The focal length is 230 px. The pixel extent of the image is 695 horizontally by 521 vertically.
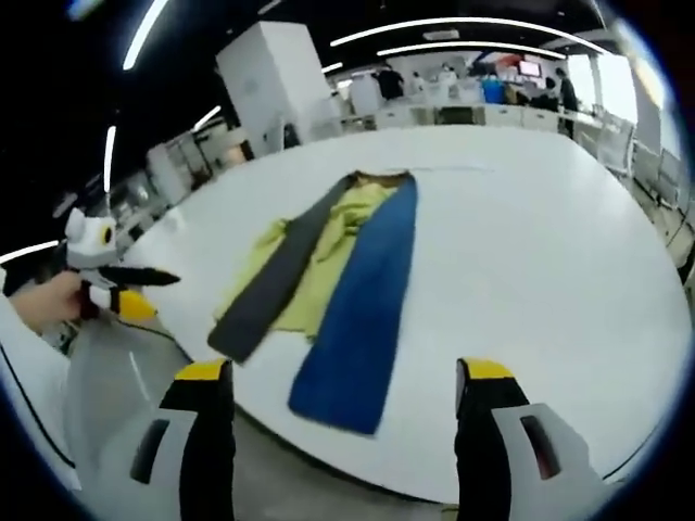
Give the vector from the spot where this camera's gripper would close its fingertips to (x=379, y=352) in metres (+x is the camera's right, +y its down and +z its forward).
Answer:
(0.022, 0.028, 0.072)

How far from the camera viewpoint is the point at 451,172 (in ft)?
1.50

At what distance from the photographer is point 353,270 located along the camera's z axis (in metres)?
0.26

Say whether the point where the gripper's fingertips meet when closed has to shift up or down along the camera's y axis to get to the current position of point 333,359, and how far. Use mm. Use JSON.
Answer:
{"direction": "down", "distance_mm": 39}

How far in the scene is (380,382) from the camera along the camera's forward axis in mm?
179

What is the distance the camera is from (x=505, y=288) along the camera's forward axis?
0.21 metres

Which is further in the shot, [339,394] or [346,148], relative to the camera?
[346,148]

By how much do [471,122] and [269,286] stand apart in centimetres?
333.7

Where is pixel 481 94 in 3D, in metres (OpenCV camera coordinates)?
(1.364, -1.648, 1.523)

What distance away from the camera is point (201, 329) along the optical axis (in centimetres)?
29.7

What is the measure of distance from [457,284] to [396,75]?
15.013ft

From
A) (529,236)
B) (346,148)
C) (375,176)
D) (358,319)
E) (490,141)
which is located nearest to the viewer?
(358,319)

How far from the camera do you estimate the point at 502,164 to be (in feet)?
1.41

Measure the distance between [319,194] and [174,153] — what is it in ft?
24.27

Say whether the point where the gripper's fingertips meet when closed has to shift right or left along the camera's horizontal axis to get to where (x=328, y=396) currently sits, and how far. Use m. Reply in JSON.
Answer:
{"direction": "left", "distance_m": 0.025}

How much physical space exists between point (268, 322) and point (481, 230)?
1.031 feet

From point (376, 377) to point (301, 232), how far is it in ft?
0.91

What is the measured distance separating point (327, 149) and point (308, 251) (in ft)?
2.61

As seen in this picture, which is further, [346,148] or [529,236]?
[346,148]

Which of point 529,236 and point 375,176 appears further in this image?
point 375,176

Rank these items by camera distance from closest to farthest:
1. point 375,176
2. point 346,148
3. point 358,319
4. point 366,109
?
point 358,319 → point 375,176 → point 346,148 → point 366,109

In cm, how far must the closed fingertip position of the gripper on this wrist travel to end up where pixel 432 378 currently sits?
8.8

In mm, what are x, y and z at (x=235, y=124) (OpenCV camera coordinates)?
(-1699, -2153, 2864)

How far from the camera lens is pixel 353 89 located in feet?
6.61

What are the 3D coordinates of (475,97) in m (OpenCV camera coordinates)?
(1.304, -1.631, 1.572)

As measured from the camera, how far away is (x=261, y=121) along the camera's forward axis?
2.67 metres

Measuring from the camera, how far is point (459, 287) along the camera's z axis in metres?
0.23
